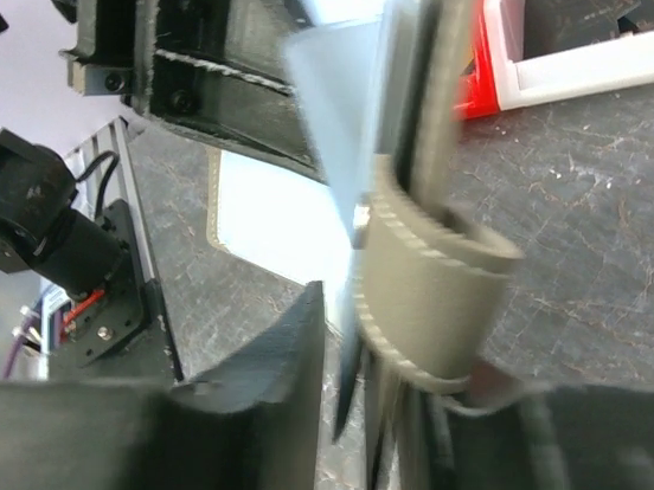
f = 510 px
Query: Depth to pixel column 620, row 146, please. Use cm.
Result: around 30.5 centimeters
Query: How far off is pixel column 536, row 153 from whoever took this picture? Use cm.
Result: around 33.5 centimeters
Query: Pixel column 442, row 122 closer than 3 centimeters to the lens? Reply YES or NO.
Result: NO
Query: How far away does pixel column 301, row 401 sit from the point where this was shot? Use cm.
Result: around 9.8 centimeters
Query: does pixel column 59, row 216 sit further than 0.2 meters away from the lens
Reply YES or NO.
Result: YES
